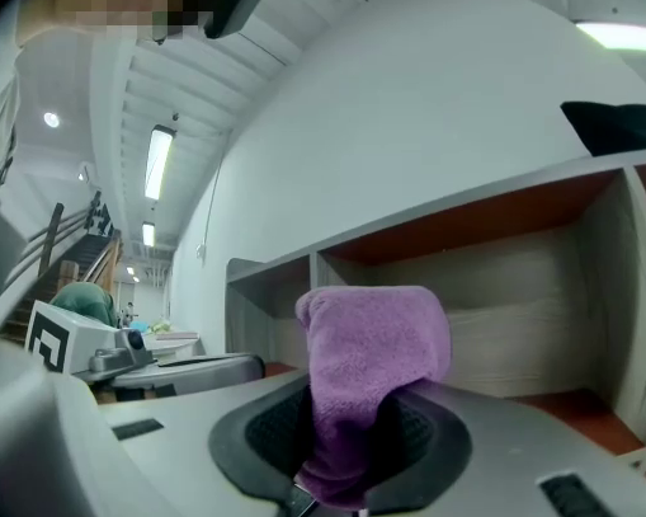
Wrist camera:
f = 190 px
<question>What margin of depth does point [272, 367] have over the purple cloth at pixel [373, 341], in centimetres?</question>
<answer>by 35.4cm</answer>
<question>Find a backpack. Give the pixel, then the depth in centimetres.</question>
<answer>This photo doesn't show any backpack.</answer>
